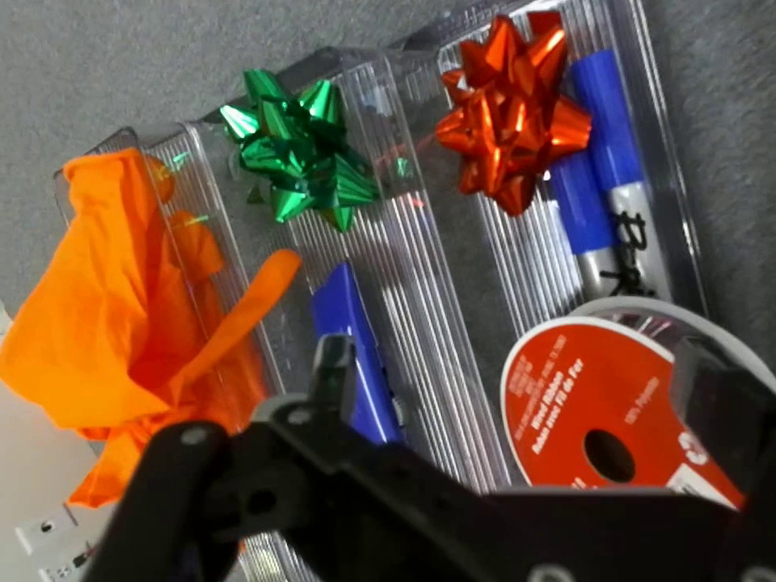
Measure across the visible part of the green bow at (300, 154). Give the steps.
Actual span ≈ 6.0 cm
Edges: (265, 70), (328, 221)
Span in pixels = sqrt((328 - 265)^2 + (221 - 70)^2) = 164 px
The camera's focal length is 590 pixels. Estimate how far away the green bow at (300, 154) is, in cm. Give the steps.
Depth = focal length * actual span / span in pixels = 590 * 6.0 / 164 = 21.6 cm
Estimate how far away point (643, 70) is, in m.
0.207
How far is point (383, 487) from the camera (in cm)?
8.9
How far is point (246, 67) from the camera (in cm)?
31.7
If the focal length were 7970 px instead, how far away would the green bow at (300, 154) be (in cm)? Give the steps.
Depth = focal length * actual span / span in pixels = 7970 * 6.0 / 164 = 291.6 cm
